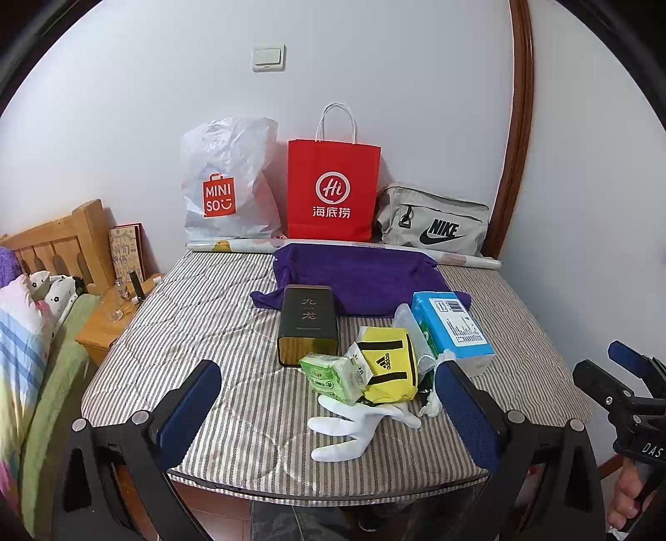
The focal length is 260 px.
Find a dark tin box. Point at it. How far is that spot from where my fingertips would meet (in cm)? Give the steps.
Where the fingertips would meet: pixel (328, 354), depth: about 13.1 cm
Dark tin box: pixel (308, 321), depth: about 34.2 cm
Ahead = object depth - fingertip depth = 34.2 - 13.1 = 21.1 cm
Right of the fingertips: about -2.7 cm
Down from the fingertips: about 1.0 cm
Straight-line distance = sqrt(ahead^2 + right^2 + down^2) = sqrt(21.1^2 + (-2.7)^2 + 1.0^2) = 21.3 cm
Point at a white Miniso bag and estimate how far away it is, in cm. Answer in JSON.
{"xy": [227, 183], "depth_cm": 52.4}
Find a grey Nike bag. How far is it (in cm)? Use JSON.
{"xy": [433, 221], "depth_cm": 63.1}
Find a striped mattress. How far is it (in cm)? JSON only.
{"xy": [217, 333], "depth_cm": 38.9}
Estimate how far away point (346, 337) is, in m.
0.410
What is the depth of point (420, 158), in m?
0.667
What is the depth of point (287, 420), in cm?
28.2
